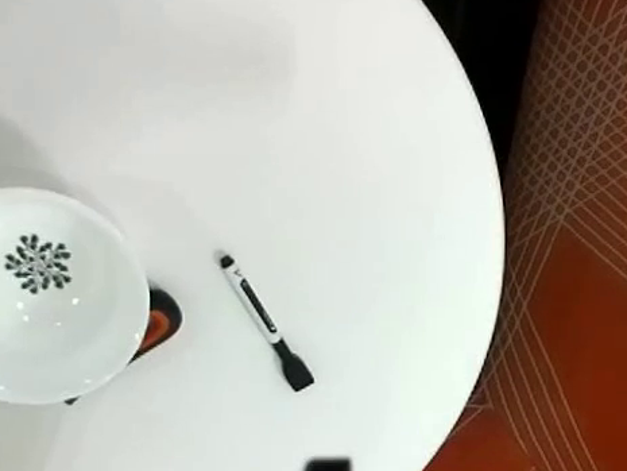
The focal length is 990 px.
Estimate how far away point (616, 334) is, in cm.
117.9
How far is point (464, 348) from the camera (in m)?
0.809
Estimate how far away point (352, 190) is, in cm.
71.5
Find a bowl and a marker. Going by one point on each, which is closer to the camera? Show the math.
Bowl: pixel (23, 277), depth ~ 67.3 cm
Marker: pixel (293, 365), depth ~ 76.9 cm
Depths: 67.3 < 76.9
Closer to the camera: bowl
